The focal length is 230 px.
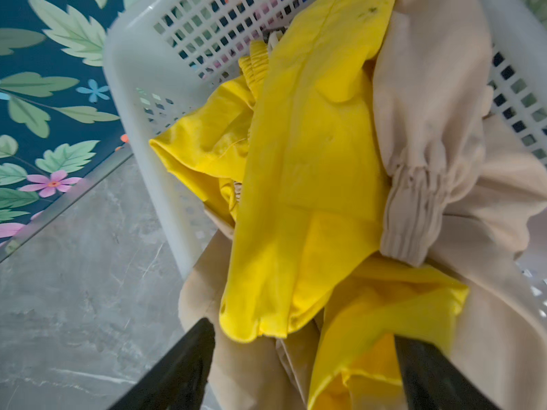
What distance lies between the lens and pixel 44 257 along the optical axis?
15.08 inches

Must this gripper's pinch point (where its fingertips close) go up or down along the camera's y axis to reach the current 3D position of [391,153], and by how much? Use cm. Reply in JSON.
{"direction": "up", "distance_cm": 7.0}

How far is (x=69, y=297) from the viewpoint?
0.363m

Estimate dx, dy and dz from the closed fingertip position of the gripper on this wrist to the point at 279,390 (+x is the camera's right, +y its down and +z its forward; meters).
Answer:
(-0.006, 0.072, 0.067)

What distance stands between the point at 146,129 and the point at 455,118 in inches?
8.67

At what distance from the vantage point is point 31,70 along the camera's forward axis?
247 millimetres

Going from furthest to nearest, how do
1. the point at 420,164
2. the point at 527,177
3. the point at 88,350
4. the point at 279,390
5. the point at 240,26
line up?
1. the point at 88,350
2. the point at 240,26
3. the point at 279,390
4. the point at 527,177
5. the point at 420,164

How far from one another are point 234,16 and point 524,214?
0.267 metres

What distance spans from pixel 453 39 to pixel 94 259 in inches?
17.36

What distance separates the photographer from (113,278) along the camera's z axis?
341mm

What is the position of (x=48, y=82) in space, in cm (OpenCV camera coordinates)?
(-22.6, -11.7, 26.0)

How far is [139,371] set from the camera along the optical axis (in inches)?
12.54

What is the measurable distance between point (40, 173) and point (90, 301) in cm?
17.6

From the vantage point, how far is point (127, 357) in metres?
0.326

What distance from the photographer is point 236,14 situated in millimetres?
213

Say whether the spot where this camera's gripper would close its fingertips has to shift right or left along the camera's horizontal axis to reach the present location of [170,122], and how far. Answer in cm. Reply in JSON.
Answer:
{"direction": "left", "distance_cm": 10.9}

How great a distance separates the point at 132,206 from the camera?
338 mm

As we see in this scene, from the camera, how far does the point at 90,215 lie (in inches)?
14.20

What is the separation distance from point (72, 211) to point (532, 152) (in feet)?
1.701

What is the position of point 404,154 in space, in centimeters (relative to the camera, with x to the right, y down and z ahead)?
(5.9, -2.1, 9.5)

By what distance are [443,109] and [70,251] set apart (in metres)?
0.466

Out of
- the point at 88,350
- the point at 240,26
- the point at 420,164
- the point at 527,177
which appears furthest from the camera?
the point at 88,350

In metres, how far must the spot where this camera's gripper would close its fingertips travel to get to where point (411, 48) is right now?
0.131

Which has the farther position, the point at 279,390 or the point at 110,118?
the point at 110,118

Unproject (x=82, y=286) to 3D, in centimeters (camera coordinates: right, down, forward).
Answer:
(-26.1, 10.6, 35.7)

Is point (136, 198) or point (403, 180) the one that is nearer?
point (403, 180)

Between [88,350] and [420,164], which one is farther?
[88,350]
